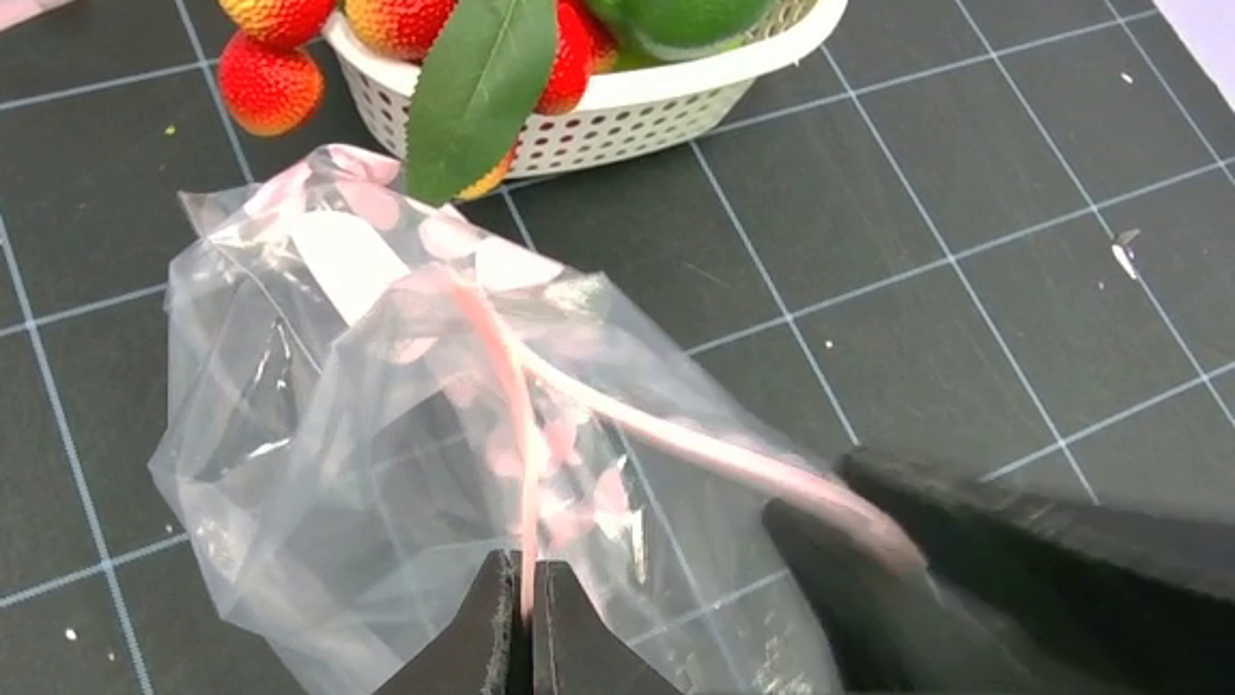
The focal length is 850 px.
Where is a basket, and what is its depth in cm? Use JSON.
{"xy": [601, 136], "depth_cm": 36.9}
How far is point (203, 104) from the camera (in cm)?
38.6
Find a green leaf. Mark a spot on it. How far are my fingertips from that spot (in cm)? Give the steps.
Where the fingertips would meet: pixel (529, 579), depth ≈ 14.9 cm
Green leaf: pixel (487, 67), depth ≈ 27.1 cm
Forward = object depth - fingertip depth = 27.1 - 14.9 = 12.2 cm
Right of the fingertips ≈ -1.6 cm
Down from the fingertips ≈ -15.0 cm
Distance = sqrt(forward^2 + right^2 + down^2) = sqrt(12.2^2 + (-1.6)^2 + (-15.0)^2) = 19.4 cm
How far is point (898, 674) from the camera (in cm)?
13.0
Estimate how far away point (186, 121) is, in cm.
38.2
